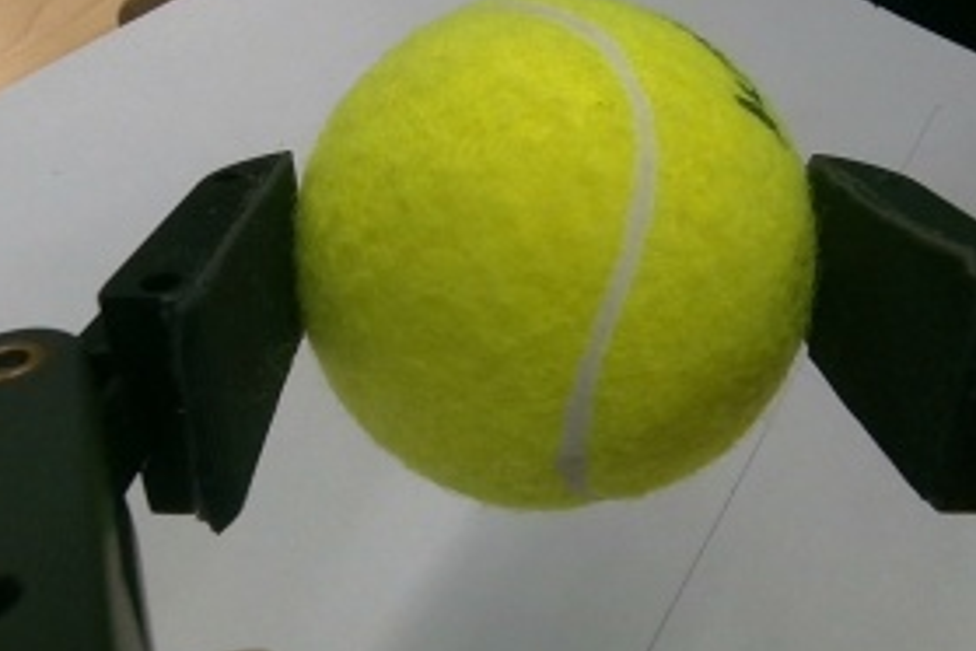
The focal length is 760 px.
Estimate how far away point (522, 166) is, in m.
0.07
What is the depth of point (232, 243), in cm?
7.8
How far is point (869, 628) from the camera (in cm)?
21.6
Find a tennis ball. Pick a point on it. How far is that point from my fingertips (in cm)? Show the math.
Where the fingertips would meet: pixel (533, 240), depth: about 10.8 cm
Tennis ball: pixel (554, 250), depth: about 6.6 cm
Ahead = object depth - fingertip depth = 6.6 - 10.8 = -4.2 cm
Right of the fingertips: about 0.0 cm
Down from the fingertips: about 0.3 cm
Straight-line distance = sqrt(ahead^2 + right^2 + down^2) = sqrt((-4.2)^2 + 0.0^2 + 0.3^2) = 4.2 cm
